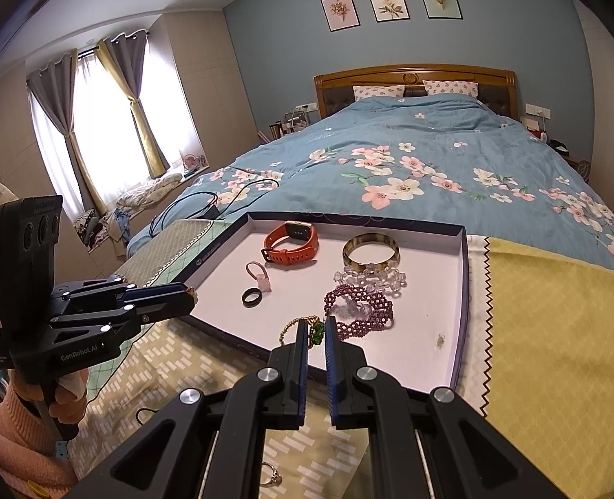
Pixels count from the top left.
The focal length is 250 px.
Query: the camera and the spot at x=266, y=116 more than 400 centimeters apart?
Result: No.
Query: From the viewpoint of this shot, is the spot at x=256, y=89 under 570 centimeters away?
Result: Yes.
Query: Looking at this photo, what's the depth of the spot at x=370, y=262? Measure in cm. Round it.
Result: 26 centimeters.
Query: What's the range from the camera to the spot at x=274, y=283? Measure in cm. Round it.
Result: 27 centimeters.
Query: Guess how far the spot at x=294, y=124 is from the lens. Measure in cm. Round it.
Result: 237 centimeters.
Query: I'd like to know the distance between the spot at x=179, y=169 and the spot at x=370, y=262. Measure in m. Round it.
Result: 2.68 meters.
